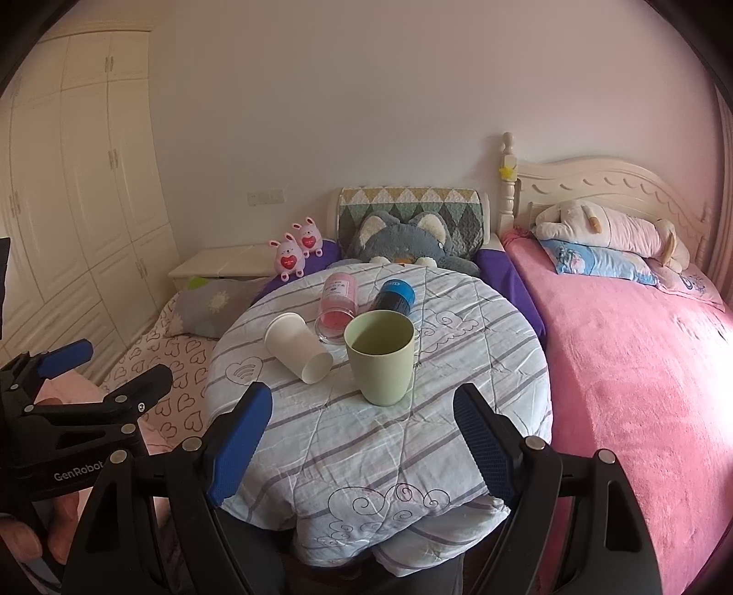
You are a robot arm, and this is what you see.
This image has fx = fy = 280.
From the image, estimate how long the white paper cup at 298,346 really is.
about 10.8 centimetres
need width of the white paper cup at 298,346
about 6.2 centimetres
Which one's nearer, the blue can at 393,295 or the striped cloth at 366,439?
the striped cloth
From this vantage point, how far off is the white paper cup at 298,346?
about 36.8 centimetres
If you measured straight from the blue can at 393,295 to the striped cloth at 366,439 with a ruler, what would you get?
about 23.3 centimetres
